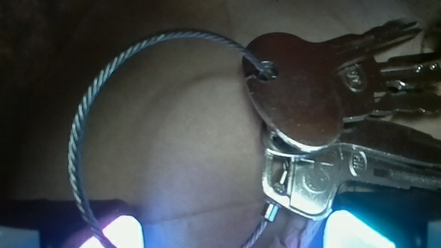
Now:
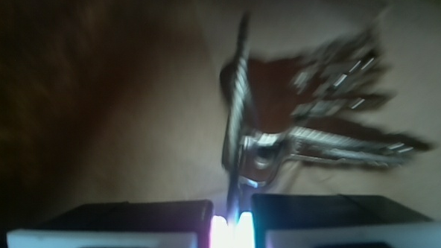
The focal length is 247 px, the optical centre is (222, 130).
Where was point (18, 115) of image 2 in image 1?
out of view
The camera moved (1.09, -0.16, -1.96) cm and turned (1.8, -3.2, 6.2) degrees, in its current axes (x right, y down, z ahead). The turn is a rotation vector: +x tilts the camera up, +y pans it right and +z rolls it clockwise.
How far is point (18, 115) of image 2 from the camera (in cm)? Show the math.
In image 1: out of view, so can't triangulate
Depth ≈ 8.9 cm
